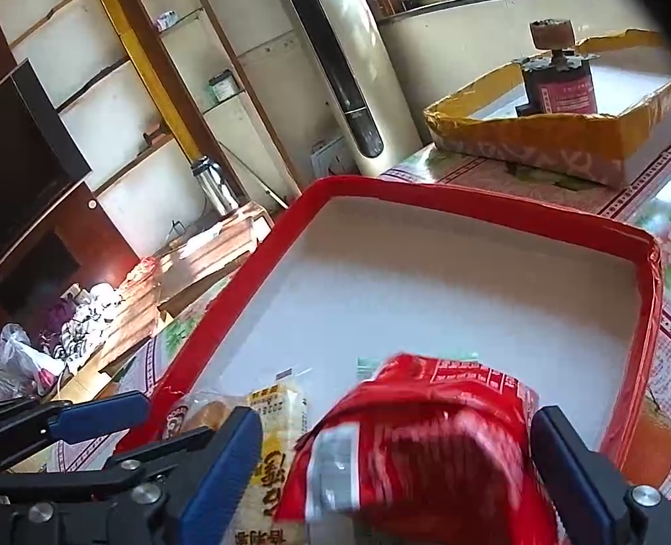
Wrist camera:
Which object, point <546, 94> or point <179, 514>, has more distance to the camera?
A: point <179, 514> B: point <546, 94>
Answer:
B: point <546, 94>
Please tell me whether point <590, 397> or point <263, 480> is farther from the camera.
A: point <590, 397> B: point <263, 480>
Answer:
B: point <263, 480>
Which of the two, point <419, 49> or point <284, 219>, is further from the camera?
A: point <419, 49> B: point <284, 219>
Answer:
A: point <419, 49>
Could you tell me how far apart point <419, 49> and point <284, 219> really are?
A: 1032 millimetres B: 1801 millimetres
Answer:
B: 1801 millimetres
